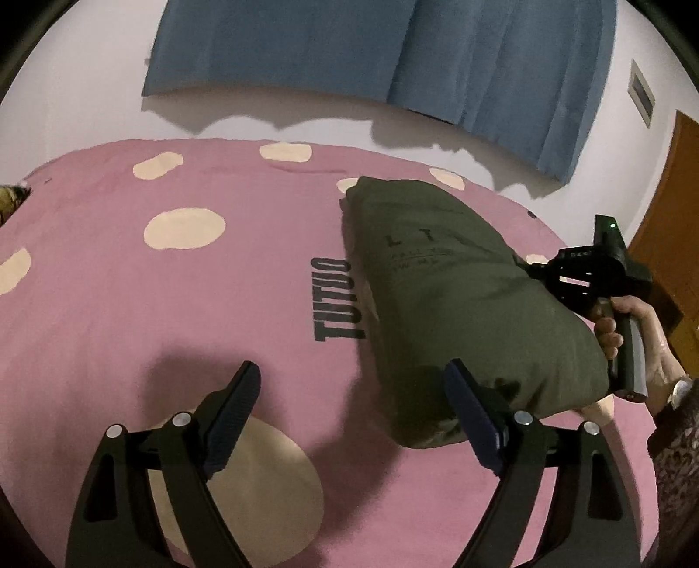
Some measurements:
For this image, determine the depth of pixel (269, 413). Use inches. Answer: 5.9
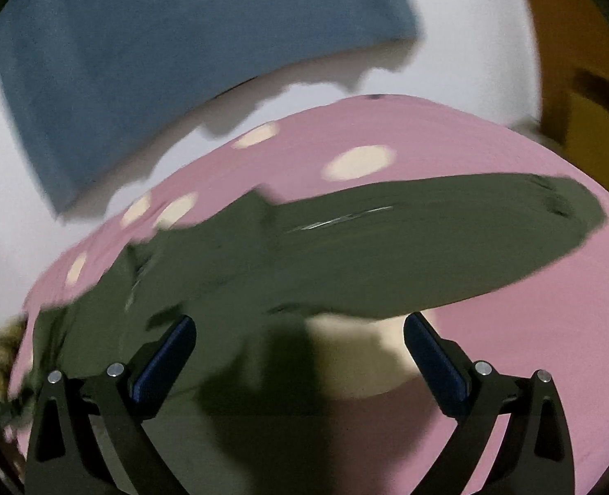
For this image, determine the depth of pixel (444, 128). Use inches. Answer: 14.7
